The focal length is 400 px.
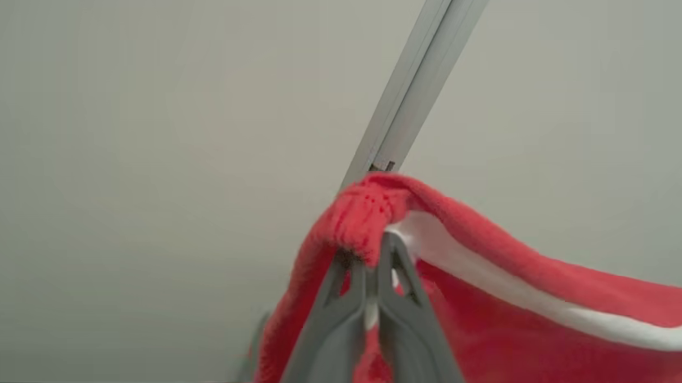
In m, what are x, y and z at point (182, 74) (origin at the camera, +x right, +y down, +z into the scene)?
(-0.155, -0.116, 0.420)

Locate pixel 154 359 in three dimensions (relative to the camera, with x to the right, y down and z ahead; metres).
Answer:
(-0.259, 0.235, 0.569)

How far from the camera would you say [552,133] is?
0.573m

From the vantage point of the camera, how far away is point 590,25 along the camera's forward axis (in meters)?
0.507

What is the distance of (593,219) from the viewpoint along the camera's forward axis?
27.11 inches

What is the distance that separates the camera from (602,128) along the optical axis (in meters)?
0.593

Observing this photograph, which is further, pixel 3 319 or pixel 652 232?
pixel 652 232

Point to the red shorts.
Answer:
(553,344)

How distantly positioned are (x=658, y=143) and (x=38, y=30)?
85.3 cm

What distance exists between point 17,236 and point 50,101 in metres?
0.158

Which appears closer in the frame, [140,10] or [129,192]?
[140,10]

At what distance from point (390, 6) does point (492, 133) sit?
0.224 metres

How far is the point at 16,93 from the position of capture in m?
0.391

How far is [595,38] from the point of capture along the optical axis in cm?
51.8

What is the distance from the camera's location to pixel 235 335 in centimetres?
58.8

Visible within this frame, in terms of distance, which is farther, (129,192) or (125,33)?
(129,192)

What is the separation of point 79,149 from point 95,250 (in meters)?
0.122

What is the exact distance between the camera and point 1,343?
0.496 meters
